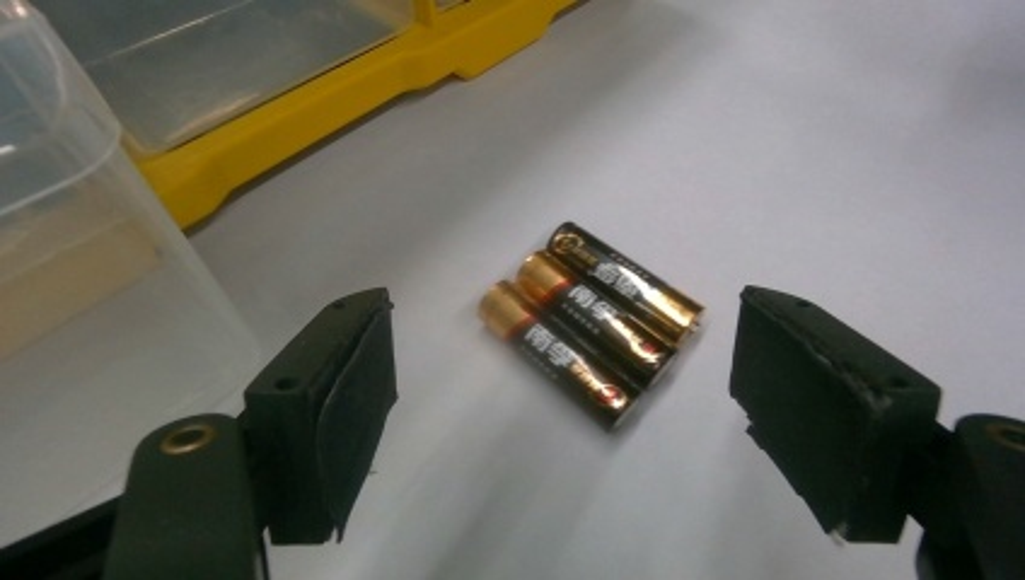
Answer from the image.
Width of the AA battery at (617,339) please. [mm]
14 millimeters.
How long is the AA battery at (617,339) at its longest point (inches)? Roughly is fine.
2 inches.
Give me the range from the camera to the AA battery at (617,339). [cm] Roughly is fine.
14 centimeters.
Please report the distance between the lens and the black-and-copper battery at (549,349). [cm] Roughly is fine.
14 centimeters.
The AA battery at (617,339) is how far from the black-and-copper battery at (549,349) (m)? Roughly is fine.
0.02 meters.
